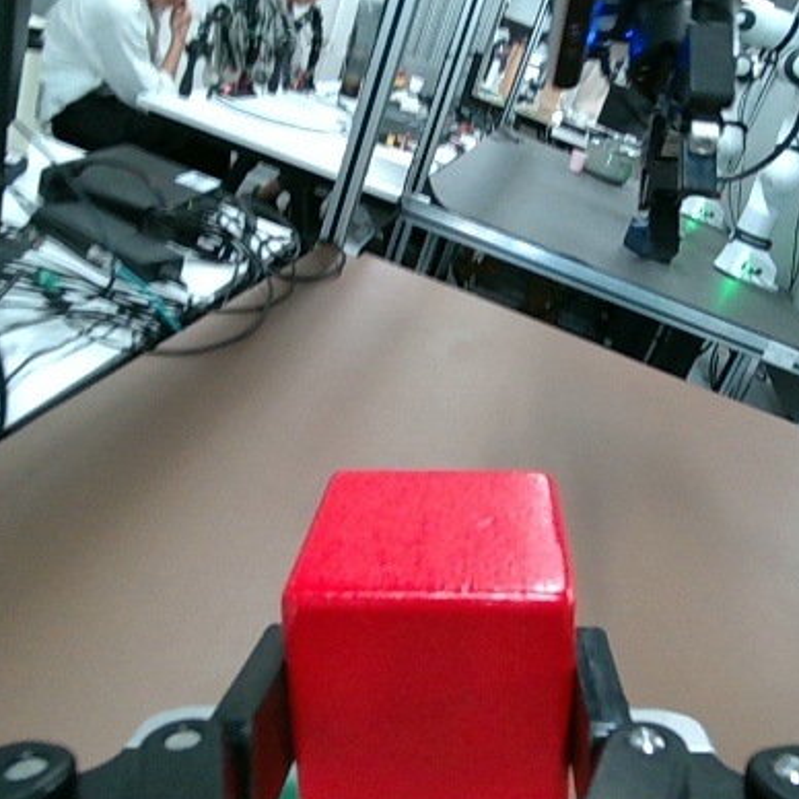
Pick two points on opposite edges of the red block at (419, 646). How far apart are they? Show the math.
Actual size ≈ 4.9 cm
Endpoints: (287, 646), (573, 646)
Size in pixels = 573 - 287 = 286 px
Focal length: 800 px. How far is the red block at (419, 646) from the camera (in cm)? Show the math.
Depth = focal length · actual size / size in pixels = 800 · 4.9 / 286 = 13.7 cm
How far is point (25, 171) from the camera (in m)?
1.292
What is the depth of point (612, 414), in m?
1.203
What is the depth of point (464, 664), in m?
0.135
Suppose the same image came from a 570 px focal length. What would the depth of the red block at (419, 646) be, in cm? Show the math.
Depth = focal length · actual size / size in pixels = 570 · 4.9 / 286 = 9.8 cm
